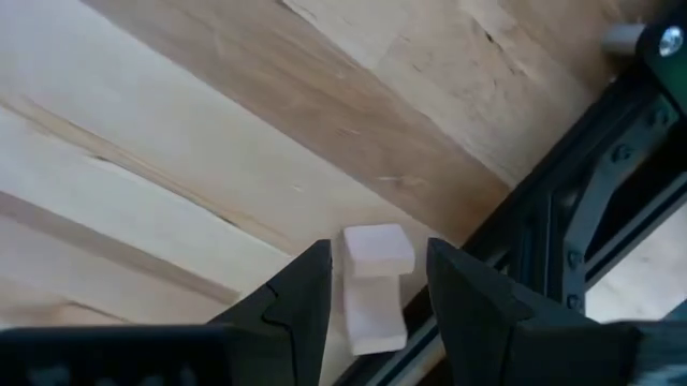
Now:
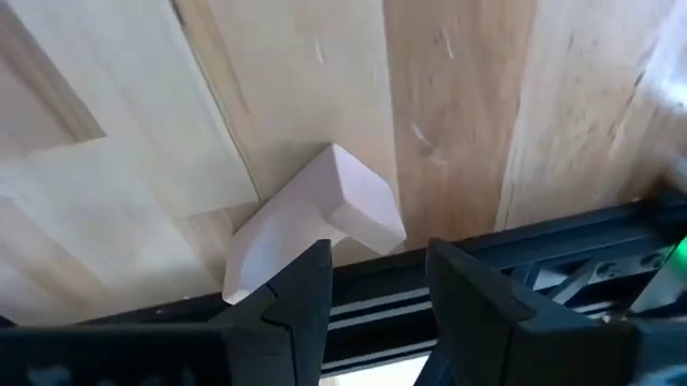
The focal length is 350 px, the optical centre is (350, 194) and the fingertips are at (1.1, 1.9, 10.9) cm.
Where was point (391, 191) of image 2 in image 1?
[400, 226]
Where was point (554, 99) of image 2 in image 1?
[445, 95]
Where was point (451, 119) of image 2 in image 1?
[396, 157]
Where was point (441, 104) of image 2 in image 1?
[380, 156]
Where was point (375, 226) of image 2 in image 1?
[382, 263]
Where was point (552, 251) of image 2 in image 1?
[558, 174]
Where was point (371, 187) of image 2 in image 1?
[378, 237]
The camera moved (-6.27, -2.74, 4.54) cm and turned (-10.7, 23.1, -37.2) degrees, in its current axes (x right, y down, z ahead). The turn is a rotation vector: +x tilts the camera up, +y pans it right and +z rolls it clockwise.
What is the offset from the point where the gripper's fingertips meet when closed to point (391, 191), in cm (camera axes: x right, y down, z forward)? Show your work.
In image 1: (400, 226)
Lens distortion: small
With the camera's turn undone = (400, 226) rotated by (10.7, -23.1, 37.2) degrees = (257, 143)
Parallax in x = 257 - 391 = -134 px
Pixels from centre = 257 - 350 = -93 px
Depth = (focal length * move right - pixels from centre * move ahead) / parallax = (350 * (-6.27) - (-93) * 4.54) / (-134) = (-2194.5 - (-422.22)) / (-134) = -1772.28 / (-134) = 13.2 cm
Right of the camera = (x - centre x) * depth / focal length = (391 - 350) * 13.2 / 350 = 1.5 cm
Down from the camera = (y - centre y) * depth / focal length = (191 - 194) * 13.2 / 350 = -0.1 cm
Offset = (right, down, depth) - fingertips = (1.5, -0.1, 13.2) - (1.1, 1.9, 10.9) = (0.4, -2.0, 2.3) cm
Is that point where the fingertips would close? no
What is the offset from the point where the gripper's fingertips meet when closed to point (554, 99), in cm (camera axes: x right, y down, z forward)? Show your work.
In image 1: (445, 95)
Lens distortion: small
With the camera's turn undone = (445, 95) rotated by (10.7, -23.1, 37.2) degrees = (373, 67)
Parallax in x = 373 - 554 = -181 px
Pixels from centre = 373 - 350 = 23 px
Depth = (focal length * move right - pixels from centre * move ahead) / parallax = (350 * (-6.27) - 23 * 4.54) / (-181) = (-2194.5 - 104.42) / (-181) = -2298.92 / (-181) = 12.7 cm
Right of the camera = (x - centre x) * depth / focal length = (554 - 350) * 12.7 / 350 = 7.4 cm
Down from the camera = (y - centre y) * depth / focal length = (99 - 194) * 12.7 / 350 = -3.4 cm
Offset = (right, down, depth) - fingertips = (7.4, -3.4, 12.7) - (1.1, 1.9, 10.9) = (6.3, -5.3, 1.8) cm
Is that point where the fingertips would close? no
